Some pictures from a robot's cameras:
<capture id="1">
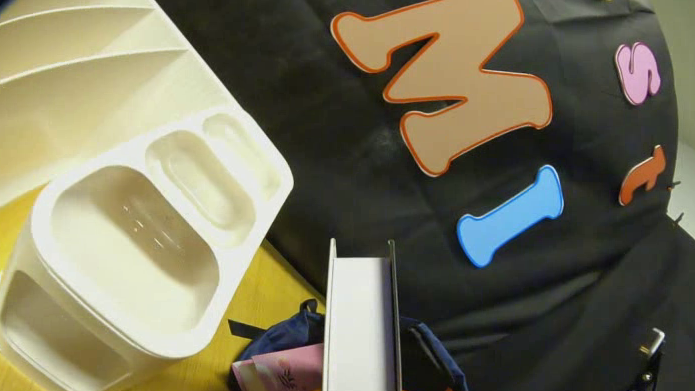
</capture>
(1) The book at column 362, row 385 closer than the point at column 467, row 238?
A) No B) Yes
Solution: B
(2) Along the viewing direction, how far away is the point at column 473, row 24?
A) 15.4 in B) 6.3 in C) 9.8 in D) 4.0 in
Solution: A
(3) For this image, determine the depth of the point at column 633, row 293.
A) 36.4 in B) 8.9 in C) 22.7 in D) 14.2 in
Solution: C
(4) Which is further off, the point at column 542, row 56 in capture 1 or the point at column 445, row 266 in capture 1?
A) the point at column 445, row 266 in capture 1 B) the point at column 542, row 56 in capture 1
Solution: A
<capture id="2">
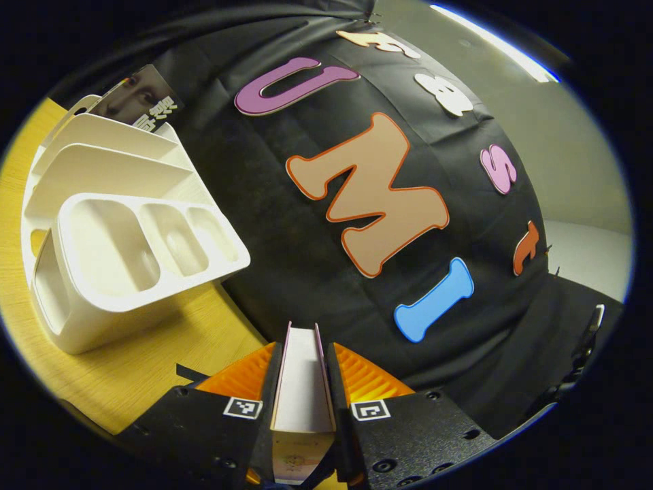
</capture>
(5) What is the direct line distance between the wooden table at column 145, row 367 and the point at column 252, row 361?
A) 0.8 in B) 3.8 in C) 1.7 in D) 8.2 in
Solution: D
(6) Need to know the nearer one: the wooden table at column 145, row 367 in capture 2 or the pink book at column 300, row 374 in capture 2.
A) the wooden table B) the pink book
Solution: B
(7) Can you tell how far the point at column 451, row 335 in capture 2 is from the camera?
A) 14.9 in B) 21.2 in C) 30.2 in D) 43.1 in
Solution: B
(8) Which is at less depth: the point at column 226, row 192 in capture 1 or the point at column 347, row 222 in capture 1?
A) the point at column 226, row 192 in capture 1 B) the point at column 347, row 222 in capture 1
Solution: A
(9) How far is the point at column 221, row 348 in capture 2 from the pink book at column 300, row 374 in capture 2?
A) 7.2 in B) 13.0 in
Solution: B
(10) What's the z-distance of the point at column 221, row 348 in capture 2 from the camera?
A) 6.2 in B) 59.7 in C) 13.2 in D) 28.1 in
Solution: C
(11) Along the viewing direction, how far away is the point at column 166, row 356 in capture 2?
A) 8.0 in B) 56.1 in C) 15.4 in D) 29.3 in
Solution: A
